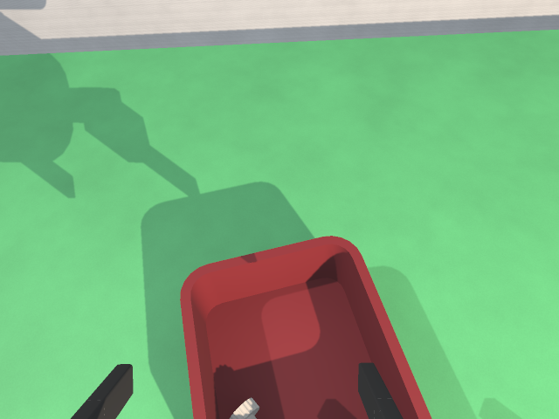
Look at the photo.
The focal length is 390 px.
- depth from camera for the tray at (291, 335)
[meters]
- 0.216 meters.
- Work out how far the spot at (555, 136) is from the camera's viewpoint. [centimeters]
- 30.0 centimeters.
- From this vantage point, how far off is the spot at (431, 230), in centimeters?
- 25.6 centimeters.
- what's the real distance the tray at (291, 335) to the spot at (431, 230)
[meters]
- 0.115 meters.
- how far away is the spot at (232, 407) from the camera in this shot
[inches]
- 7.7 inches.
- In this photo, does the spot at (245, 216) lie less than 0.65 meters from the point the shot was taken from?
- Yes.
